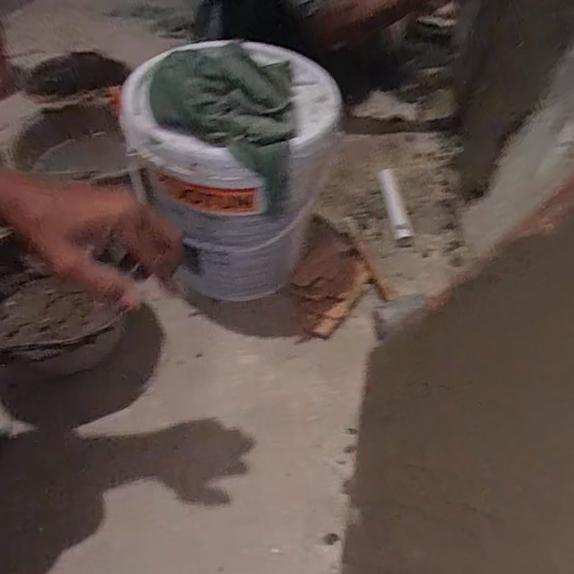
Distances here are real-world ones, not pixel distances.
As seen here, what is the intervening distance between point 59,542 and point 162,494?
136 millimetres

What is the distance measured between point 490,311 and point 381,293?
13.83 inches

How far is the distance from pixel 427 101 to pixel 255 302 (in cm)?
93.7

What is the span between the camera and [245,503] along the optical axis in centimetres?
60.7

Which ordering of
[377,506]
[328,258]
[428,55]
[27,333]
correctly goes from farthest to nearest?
[428,55]
[328,258]
[27,333]
[377,506]

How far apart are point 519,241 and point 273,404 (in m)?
0.434

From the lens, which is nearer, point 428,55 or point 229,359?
point 229,359

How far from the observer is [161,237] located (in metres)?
0.708

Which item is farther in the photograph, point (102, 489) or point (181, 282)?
point (181, 282)

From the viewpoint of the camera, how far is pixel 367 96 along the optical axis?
1276mm

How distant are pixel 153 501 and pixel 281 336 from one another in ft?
1.066

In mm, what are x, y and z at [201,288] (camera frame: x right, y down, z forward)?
(-160, 2, 800)

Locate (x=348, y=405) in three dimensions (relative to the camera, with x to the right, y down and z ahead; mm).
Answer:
(98, 191, 687)

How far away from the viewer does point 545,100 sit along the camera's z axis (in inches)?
27.16

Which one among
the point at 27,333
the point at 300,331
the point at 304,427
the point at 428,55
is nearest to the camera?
the point at 27,333

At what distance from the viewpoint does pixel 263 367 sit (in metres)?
0.734

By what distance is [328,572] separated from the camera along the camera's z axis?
0.549 meters

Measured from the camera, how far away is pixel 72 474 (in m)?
0.624

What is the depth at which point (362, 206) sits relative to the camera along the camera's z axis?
100.7cm

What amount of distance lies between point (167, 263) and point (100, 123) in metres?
0.396

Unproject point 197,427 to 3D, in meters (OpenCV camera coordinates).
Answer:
(-0.141, 0.220, 0.672)

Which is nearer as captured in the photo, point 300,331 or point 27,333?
point 27,333

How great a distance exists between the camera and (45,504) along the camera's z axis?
59.5 cm
